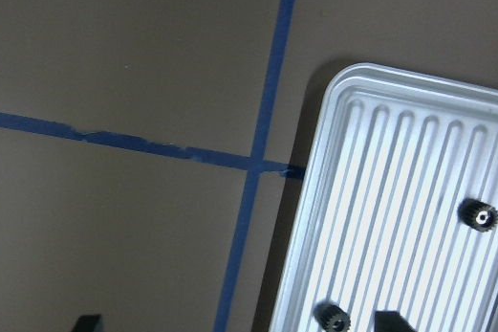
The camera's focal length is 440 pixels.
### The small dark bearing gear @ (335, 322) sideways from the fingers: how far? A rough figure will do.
0.09 meters right

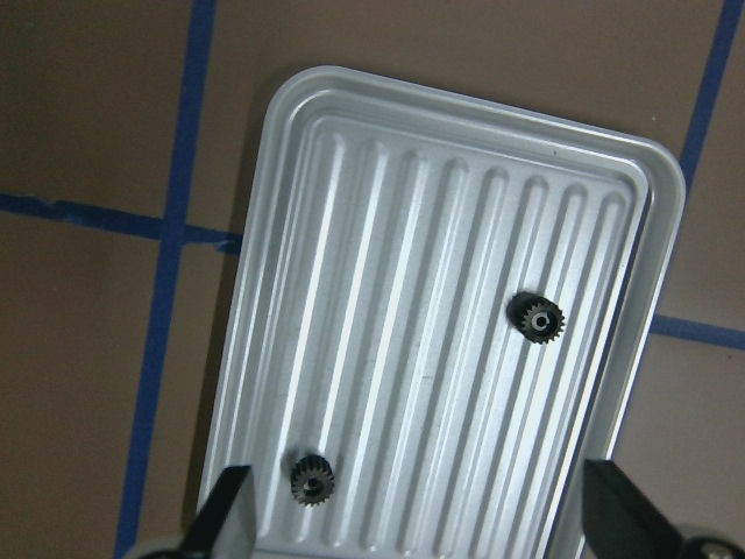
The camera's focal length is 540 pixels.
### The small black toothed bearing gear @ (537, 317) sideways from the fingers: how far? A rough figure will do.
0.07 meters right

